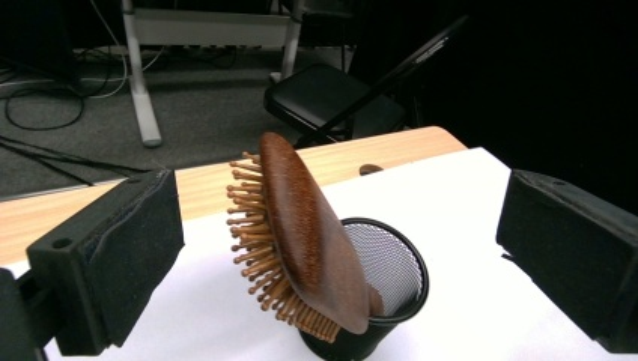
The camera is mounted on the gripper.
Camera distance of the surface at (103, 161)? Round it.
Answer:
Roughly 1.21 metres
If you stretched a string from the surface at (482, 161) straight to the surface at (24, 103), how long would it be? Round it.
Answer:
Roughly 1.70 metres
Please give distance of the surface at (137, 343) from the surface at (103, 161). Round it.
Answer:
Roughly 1.18 metres
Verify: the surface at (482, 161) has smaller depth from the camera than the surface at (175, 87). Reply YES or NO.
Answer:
YES
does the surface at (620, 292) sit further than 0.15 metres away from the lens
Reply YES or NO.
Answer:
NO
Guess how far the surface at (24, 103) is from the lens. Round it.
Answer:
Roughly 1.33 metres
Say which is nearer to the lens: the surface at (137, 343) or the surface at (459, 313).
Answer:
The surface at (137, 343)
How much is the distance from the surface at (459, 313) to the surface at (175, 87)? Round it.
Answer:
Roughly 1.69 metres
